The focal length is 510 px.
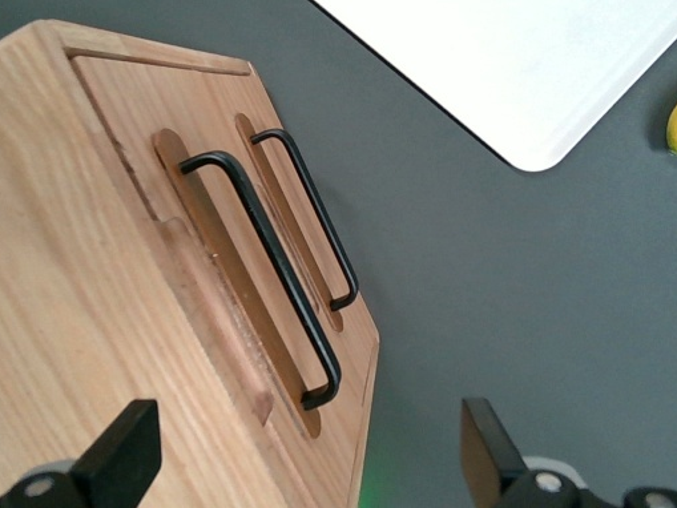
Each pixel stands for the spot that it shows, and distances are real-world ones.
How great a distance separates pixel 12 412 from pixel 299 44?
1.339ft

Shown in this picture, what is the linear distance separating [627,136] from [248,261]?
0.400 metres

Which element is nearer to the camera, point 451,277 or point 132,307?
point 132,307

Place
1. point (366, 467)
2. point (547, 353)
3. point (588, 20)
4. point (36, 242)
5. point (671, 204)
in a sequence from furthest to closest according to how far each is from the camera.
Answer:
point (366, 467) → point (547, 353) → point (671, 204) → point (588, 20) → point (36, 242)

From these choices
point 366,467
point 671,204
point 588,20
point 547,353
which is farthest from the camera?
point 366,467

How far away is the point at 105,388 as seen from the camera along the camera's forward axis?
270 millimetres

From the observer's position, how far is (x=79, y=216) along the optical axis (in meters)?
0.241

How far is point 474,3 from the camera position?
48.0 centimetres

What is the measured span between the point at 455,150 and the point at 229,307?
1.081 ft

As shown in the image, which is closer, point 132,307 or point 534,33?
point 132,307

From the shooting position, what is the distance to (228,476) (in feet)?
0.893

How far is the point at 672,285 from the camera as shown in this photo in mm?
536

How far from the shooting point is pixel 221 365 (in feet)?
0.865

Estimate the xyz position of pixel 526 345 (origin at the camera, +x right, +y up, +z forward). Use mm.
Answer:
(212, -103, 583)

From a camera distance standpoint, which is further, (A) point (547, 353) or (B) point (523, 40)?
(A) point (547, 353)

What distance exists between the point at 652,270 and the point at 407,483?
389 mm

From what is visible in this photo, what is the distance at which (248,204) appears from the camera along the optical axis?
286mm

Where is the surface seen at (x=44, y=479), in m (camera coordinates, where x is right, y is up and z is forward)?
(-0.058, -0.044, 0.101)

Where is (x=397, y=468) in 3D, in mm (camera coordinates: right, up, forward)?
(74, -273, 663)

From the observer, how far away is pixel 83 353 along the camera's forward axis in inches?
10.42

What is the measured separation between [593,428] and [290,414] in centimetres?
45.0

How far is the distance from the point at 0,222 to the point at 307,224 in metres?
0.268

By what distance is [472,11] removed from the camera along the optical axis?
18.98 inches
